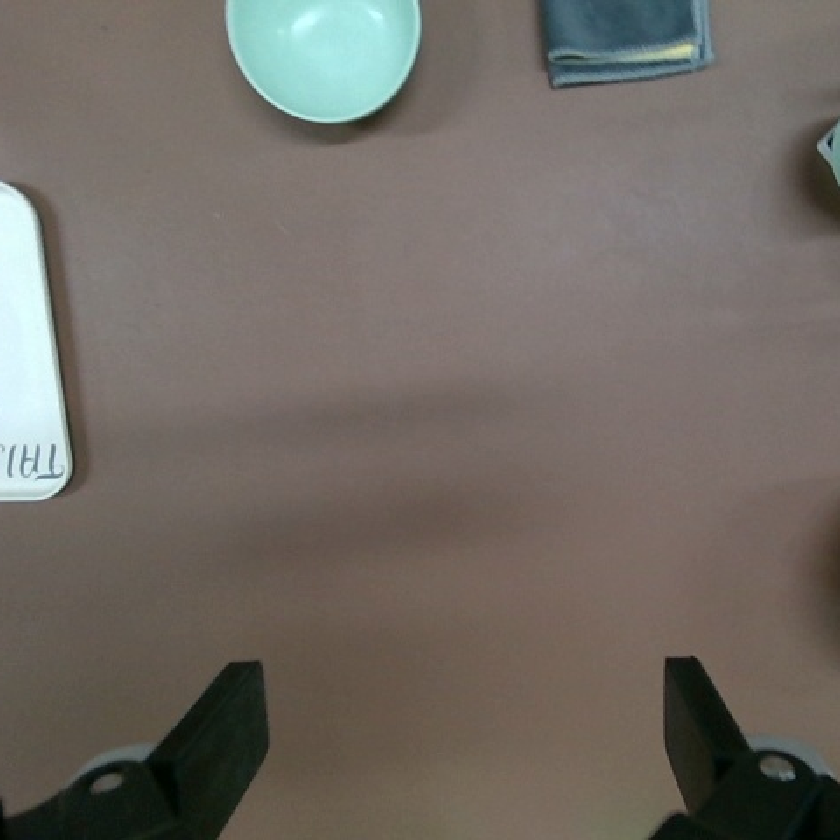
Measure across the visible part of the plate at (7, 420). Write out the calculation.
Real size: about 26.3 cm
Edge pixels: (9, 186), (9, 499)
Size in pixels = 499 - 186 = 313 px
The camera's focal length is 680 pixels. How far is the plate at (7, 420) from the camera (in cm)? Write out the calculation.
Distance = focal length * real size / size in pixels = 680 * 26.3 / 313 = 57.1 cm
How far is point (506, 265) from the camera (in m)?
0.545
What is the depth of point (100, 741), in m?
0.630
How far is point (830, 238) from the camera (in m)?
0.535
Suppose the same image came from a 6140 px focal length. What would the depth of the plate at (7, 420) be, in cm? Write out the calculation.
Distance = focal length * real size / size in pixels = 6140 * 26.3 / 313 = 515.9 cm
